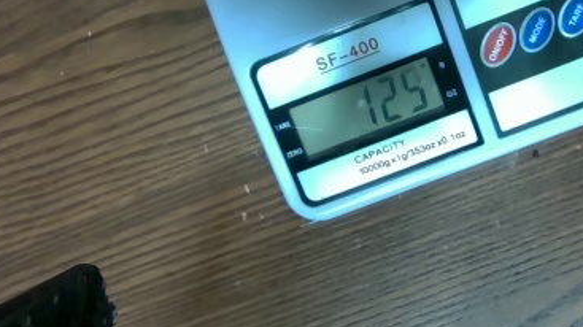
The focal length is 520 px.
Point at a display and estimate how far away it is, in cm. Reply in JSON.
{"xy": [397, 96], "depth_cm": 18.2}
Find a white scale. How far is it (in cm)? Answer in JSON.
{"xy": [421, 57], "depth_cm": 18.0}
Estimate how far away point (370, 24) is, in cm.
17.9
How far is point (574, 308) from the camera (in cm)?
19.9
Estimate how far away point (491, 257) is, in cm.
20.0
